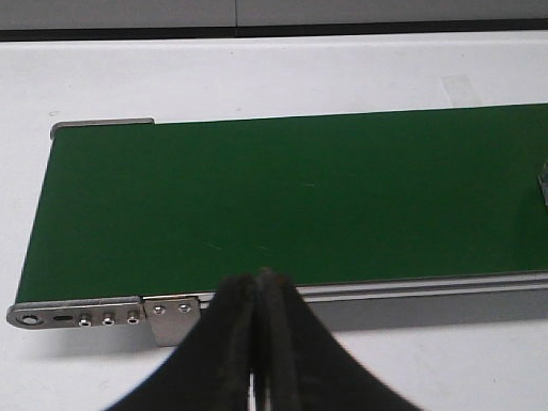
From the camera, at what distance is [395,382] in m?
0.360

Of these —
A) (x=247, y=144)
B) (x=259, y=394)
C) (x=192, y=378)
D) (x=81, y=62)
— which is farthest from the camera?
(x=81, y=62)

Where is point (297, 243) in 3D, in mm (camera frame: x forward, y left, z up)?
(342, -15, -25)

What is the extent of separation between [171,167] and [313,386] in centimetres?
31.9

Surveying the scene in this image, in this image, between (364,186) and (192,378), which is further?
(364,186)

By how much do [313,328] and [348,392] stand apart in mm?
20

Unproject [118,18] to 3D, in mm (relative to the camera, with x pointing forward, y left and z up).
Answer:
(566, 171, 205)

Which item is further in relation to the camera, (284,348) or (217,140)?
(217,140)

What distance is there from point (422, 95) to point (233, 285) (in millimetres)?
473

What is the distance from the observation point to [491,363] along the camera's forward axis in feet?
1.214

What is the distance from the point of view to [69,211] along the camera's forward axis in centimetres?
35.2

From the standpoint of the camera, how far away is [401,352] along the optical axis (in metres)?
0.373

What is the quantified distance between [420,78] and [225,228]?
313 mm

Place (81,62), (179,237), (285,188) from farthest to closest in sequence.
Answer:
(81,62) → (285,188) → (179,237)

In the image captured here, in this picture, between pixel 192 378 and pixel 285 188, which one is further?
pixel 285 188

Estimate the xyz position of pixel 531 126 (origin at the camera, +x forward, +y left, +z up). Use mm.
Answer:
(413, -198, 61)

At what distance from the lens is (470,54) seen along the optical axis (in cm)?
57.6

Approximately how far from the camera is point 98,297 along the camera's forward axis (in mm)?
314

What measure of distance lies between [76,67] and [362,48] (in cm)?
31.0

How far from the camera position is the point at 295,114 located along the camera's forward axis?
515mm

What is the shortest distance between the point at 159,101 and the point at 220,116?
0.065 meters

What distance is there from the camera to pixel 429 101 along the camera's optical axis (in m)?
0.531

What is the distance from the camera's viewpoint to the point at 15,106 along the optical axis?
50.7cm
